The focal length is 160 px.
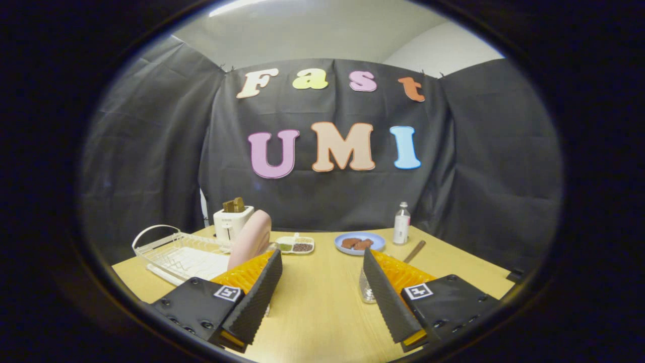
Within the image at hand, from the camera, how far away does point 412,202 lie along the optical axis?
876 millimetres

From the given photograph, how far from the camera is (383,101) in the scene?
2.969ft

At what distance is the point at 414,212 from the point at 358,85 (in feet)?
3.321

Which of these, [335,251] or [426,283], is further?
[335,251]

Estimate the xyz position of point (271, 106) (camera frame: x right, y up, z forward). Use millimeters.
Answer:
(-348, 600, 886)

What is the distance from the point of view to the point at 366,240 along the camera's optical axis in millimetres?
640

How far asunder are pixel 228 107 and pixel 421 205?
145.1cm

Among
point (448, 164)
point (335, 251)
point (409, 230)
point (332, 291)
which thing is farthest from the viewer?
point (448, 164)

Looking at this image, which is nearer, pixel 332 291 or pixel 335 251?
pixel 332 291

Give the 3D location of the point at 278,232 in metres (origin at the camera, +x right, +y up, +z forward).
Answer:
(-0.242, -0.255, 0.787)

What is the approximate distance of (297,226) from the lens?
3.106 feet

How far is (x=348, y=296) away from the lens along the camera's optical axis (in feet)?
0.999

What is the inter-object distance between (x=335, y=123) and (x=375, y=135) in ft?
0.832

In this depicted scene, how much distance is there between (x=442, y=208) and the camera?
852 millimetres

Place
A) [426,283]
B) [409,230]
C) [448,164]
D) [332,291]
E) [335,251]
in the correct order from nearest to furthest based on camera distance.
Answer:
[426,283], [332,291], [335,251], [409,230], [448,164]

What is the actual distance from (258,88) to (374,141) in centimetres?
89.7

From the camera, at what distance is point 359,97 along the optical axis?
90.6cm

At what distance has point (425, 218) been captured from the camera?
34.58 inches

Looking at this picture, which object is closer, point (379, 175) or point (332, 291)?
point (332, 291)

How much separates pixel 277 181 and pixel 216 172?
41.8 centimetres

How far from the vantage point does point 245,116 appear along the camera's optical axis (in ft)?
2.856

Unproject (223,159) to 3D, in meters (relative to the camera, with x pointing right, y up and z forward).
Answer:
(-0.637, 0.209, 0.869)

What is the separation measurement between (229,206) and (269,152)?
0.490 metres
